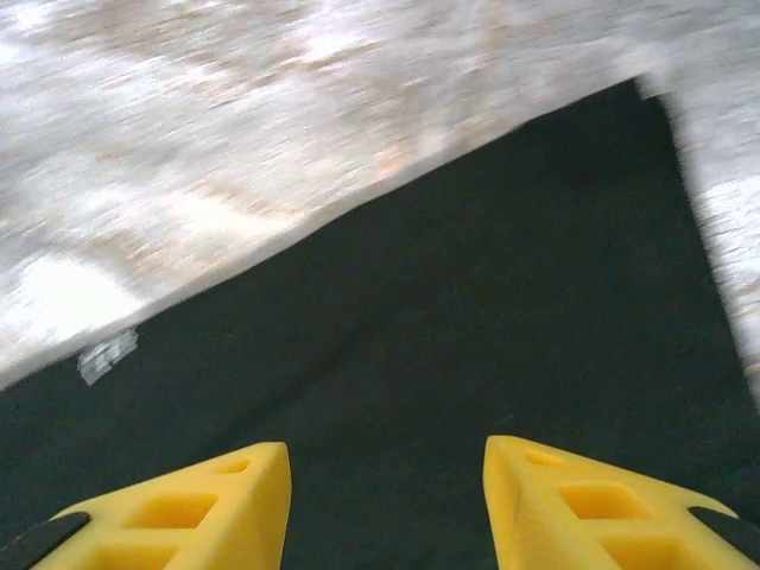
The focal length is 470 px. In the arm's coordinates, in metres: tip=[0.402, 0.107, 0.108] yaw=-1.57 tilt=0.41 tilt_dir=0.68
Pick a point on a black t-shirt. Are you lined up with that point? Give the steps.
Black t-shirt: pixel (475, 298)
Spot straight below the gripper: (445, 349)
Error right in the image ≈ 0.011 m
Error up in the image ≈ 0.020 m
Image right, in the arm's axes = (cos(yaw), sin(yaw)) = (cos(-1.57), sin(-1.57)) = (0.001, -1.000)
Image up, in the arm's axes = (-sin(yaw), cos(yaw)) = (1.000, 0.001)
Move = error right × image right + error up × image up = 0.011 × (0.001, -1.000) + 0.020 × (1.000, 0.001) = (0.020, -0.011) m
New position = tip + move = (0.402, 0.107) + (0.020, -0.011) = (0.422, 0.096) m
Distance to move = √(0.020² + (-0.011)²) = 0.023 m
Lined up (within 0.02 m)? 0.023 ≥ 0.02, so no
